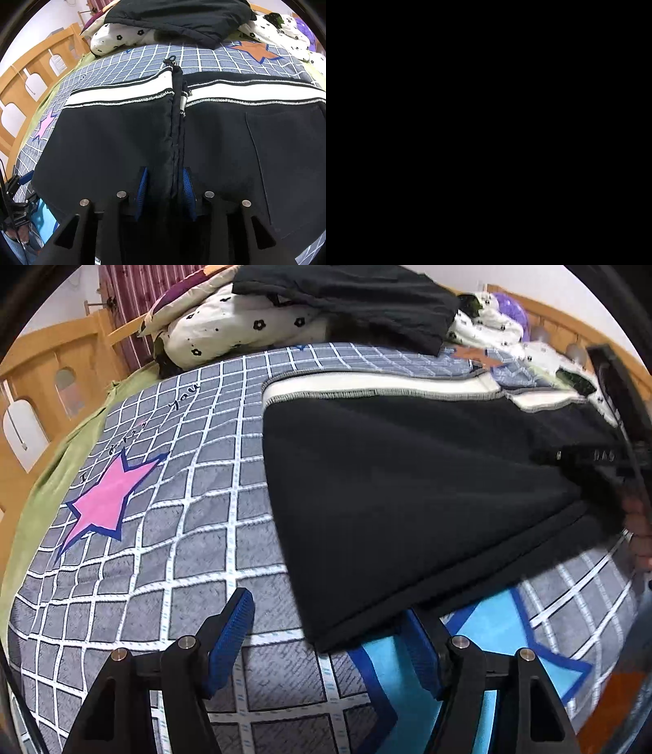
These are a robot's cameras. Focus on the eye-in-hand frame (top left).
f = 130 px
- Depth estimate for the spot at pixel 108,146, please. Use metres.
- 0.143 metres
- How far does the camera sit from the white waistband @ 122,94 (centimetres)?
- 17.3 centimetres
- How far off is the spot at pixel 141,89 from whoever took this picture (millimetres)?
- 165 millimetres
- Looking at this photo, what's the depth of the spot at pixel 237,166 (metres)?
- 0.105 metres
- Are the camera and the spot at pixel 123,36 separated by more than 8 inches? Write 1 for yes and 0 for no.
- 1
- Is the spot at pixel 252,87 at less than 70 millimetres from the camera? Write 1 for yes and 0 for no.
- 0
